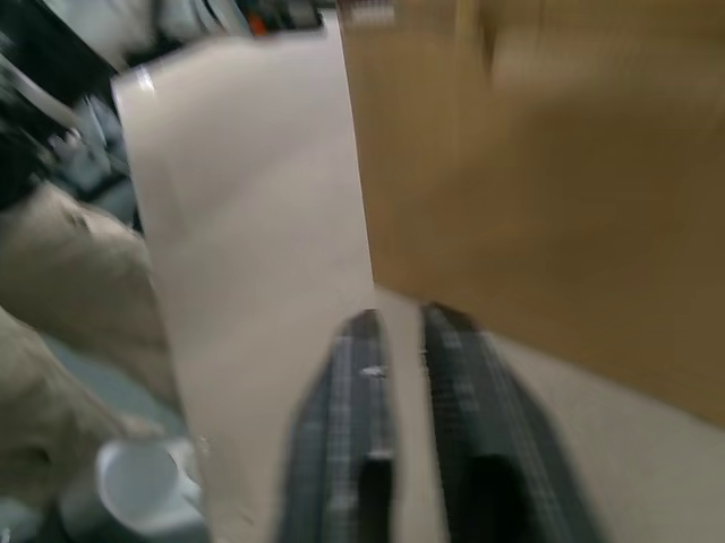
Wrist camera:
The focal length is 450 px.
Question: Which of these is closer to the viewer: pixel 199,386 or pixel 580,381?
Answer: pixel 580,381

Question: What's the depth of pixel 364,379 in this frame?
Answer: 2.7 inches

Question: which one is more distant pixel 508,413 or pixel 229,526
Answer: pixel 229,526

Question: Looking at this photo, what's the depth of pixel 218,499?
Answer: 8.4 inches

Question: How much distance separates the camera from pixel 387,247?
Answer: 9.2 inches

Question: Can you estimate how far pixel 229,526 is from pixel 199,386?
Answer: 3.3 inches

